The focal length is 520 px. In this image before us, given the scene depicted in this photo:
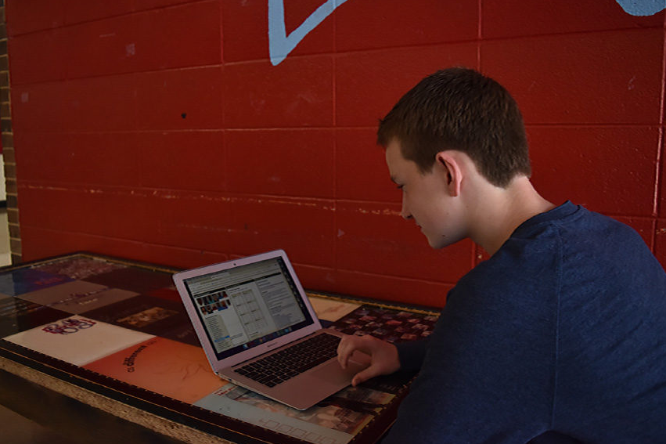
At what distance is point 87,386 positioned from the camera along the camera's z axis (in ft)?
4.16

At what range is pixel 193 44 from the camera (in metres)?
2.26

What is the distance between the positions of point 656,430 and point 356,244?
1.32 m

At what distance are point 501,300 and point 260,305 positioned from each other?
0.86m

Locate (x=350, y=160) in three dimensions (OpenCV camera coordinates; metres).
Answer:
(0.07, -0.23, 1.94)

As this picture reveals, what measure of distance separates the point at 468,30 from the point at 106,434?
1670mm

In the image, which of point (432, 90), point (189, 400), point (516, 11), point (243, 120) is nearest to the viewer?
point (432, 90)

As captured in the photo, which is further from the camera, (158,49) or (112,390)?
(158,49)

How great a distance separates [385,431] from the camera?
1.06 m

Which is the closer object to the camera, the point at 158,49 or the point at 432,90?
the point at 432,90

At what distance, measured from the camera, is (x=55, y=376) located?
4.34 ft

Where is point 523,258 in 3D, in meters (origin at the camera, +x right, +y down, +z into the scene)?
(0.27, 0.05, 0.73)

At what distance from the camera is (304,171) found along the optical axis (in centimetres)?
206

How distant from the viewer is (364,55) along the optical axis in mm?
1862

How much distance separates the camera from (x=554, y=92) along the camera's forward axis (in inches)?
62.6

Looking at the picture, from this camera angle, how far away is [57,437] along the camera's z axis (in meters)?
1.98

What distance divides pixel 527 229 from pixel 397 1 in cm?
123

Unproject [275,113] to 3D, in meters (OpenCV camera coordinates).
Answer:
(-0.23, -0.44, 2.09)

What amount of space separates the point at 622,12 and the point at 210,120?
1598 millimetres

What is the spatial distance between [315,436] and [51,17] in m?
2.72

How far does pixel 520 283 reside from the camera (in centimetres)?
72

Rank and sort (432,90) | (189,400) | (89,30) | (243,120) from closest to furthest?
(432,90) → (189,400) → (243,120) → (89,30)

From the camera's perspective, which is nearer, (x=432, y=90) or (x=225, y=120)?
(x=432, y=90)
